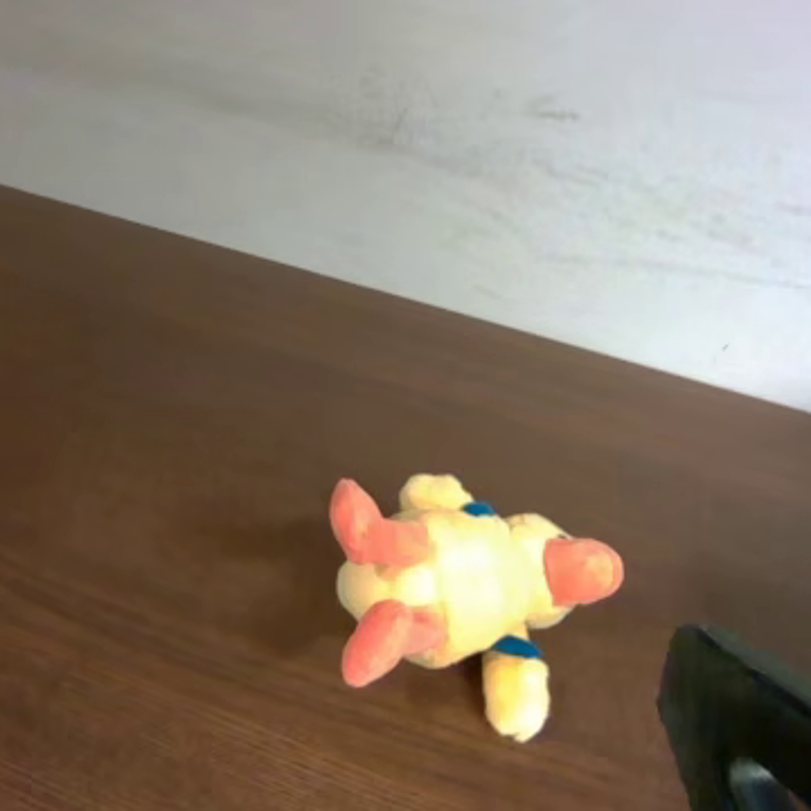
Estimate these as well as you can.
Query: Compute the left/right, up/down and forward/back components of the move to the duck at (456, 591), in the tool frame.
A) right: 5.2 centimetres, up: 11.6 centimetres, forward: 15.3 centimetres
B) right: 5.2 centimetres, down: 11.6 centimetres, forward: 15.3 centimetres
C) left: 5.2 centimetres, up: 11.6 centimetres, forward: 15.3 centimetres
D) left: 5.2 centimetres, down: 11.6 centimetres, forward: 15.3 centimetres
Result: B
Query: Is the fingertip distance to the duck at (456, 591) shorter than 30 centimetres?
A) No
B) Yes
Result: B
